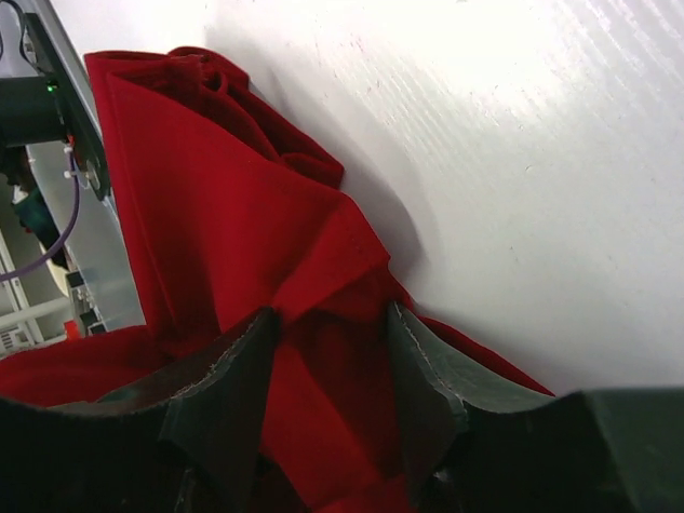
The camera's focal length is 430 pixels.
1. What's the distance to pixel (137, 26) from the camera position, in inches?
9.5 in
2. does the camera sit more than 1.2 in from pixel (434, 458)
Yes
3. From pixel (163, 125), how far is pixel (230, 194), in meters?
0.032 m
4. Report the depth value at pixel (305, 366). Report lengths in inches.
5.9 in
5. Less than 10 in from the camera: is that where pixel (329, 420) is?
Yes
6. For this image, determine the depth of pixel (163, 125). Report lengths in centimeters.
14.4 cm
